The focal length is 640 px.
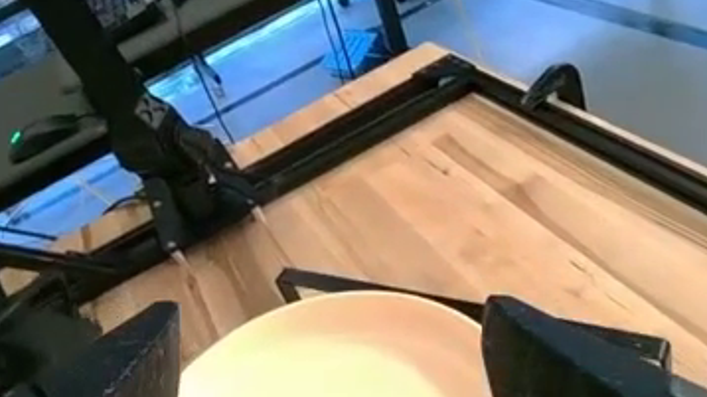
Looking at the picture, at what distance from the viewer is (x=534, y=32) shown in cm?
288.8

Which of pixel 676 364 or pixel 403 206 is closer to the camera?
pixel 676 364

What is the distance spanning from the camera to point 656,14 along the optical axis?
2690mm

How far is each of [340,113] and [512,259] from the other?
1.254 ft

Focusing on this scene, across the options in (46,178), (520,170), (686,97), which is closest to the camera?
(520,170)

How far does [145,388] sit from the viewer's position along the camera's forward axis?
0.08m

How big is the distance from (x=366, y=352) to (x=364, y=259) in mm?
317

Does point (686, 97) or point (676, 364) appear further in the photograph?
point (686, 97)

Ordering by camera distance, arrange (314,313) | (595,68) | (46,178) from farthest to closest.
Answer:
(595,68)
(46,178)
(314,313)

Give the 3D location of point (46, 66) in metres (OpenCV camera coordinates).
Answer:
(-0.686, -0.297, 1.369)

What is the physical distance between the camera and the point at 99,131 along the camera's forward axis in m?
0.98

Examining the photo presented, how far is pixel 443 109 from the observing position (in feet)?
2.70

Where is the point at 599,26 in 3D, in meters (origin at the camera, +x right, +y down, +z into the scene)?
(0.983, -0.694, 2.755)

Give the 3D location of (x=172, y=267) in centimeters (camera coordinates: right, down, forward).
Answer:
(-21.0, 8.0, 72.5)

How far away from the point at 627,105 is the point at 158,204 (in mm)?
1916

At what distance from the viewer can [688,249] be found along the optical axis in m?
0.54

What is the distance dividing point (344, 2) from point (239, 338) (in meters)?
3.59

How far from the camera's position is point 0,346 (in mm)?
419

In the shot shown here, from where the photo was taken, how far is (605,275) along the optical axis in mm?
543

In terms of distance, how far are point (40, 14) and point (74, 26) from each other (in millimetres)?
31

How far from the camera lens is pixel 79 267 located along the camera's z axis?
0.71m

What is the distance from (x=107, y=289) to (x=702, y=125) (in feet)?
6.35

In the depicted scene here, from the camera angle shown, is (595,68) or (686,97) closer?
(686,97)
